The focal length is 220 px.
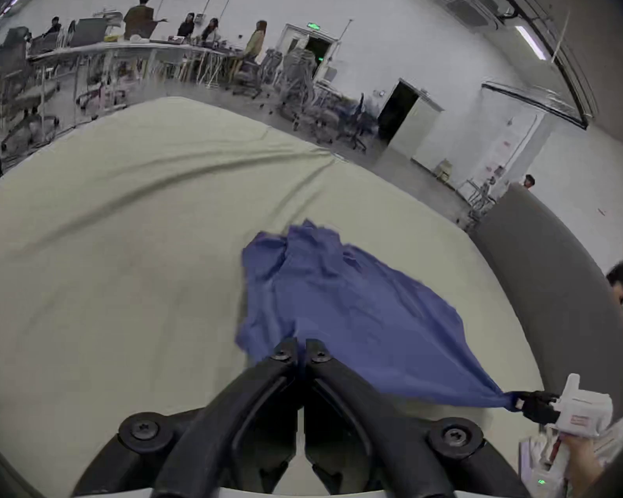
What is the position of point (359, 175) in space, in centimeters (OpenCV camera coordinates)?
(21.8, -33.2, 96.3)

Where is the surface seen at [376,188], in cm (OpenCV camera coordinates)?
(29.0, -26.7, 94.1)

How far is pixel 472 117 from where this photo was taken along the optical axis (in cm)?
499.9

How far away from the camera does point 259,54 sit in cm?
351.8

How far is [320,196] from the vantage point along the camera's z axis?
63.7cm

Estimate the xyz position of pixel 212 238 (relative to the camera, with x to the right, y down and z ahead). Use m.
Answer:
(-0.171, -0.018, 0.362)

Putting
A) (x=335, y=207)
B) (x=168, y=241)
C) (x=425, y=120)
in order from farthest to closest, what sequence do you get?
(x=425, y=120)
(x=335, y=207)
(x=168, y=241)

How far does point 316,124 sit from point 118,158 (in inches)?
124.53

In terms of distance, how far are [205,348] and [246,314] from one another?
0.254ft

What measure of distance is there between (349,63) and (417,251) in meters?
6.450

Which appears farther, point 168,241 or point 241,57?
point 241,57

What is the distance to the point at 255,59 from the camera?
3.464 m

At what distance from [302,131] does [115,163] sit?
3.113 metres

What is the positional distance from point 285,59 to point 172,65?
240.9 centimetres

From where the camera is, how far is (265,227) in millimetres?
441

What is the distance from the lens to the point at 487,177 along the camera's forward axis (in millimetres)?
5543

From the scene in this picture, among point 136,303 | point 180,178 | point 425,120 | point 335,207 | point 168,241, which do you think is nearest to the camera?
point 136,303

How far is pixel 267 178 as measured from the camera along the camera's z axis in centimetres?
57.4

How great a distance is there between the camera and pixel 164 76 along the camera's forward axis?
286.0 cm

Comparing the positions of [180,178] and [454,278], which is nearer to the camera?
[180,178]

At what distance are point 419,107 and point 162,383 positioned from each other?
743.5 centimetres

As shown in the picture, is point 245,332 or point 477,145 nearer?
point 245,332

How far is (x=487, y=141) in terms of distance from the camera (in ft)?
17.525
